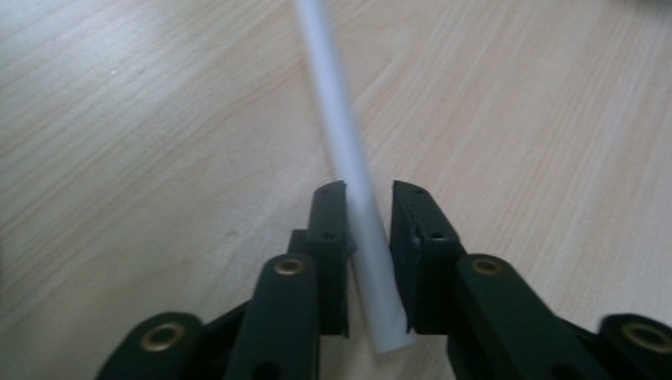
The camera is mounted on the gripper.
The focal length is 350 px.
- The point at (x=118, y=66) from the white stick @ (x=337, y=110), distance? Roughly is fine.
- Best guess: 9 centimeters.
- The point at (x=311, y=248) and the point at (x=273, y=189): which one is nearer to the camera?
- The point at (x=311, y=248) is the nearer one.
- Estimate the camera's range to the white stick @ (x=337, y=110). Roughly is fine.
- It's about 13 centimeters away.
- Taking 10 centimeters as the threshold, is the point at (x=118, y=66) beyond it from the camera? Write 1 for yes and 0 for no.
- 1
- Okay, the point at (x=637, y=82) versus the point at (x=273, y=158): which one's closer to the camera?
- The nearer one is the point at (x=273, y=158).
